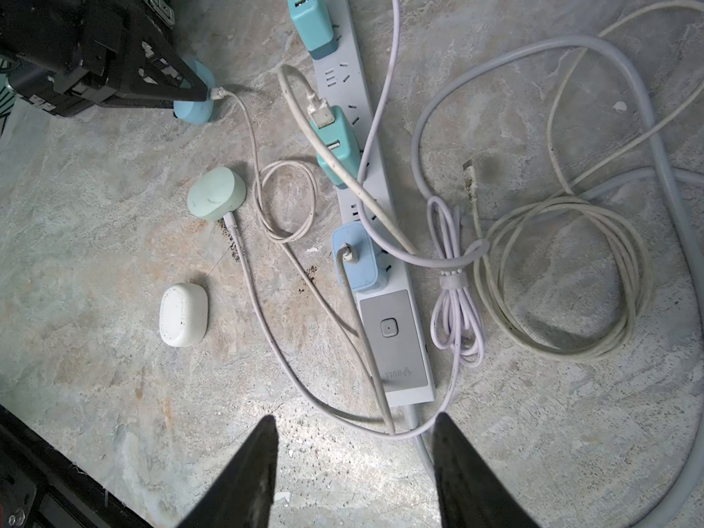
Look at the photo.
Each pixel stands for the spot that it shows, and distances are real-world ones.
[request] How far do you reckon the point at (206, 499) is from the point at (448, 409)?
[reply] roughly 20.9 cm
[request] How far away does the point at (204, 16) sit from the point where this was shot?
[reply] roughly 37.7 cm
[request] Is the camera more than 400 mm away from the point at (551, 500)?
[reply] no
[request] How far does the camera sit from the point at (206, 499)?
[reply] roughly 6.4 cm
